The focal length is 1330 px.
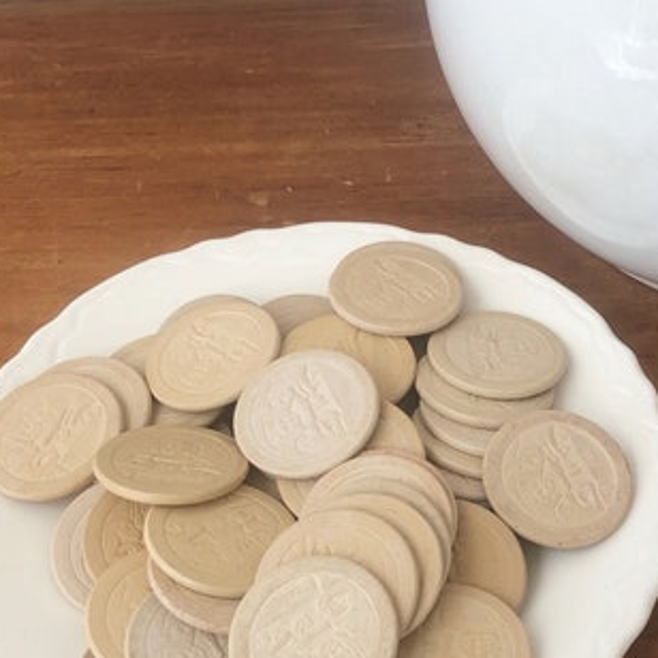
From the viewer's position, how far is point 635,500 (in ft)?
1.55

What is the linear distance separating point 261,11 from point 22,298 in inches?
9.9

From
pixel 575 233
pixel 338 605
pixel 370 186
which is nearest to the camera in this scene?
pixel 338 605

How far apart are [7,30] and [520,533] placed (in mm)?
456

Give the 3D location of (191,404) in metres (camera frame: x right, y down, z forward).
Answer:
(-0.05, 0.03, 0.52)

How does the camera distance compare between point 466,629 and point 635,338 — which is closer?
point 466,629

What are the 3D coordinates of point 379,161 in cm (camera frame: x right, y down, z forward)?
(3, -8, 67)

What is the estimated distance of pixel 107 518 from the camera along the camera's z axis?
48 cm

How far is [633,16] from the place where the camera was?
0.42 metres

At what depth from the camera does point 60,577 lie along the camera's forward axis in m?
0.47

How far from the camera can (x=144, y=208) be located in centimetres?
66

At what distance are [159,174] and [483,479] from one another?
0.27m

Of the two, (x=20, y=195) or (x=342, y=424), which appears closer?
(x=342, y=424)

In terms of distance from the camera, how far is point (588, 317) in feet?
1.77

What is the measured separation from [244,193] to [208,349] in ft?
0.47

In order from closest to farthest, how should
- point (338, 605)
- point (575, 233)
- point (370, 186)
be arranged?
point (338, 605) → point (575, 233) → point (370, 186)

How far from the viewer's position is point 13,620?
1.51ft

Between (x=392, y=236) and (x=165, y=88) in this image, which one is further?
(x=165, y=88)

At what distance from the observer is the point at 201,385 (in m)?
0.53

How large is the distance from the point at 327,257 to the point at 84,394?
0.13 meters

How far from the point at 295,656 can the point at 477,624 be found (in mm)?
63

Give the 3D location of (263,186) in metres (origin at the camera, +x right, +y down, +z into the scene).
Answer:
(-0.03, -0.07, 0.66)

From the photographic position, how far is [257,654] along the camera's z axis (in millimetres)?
424
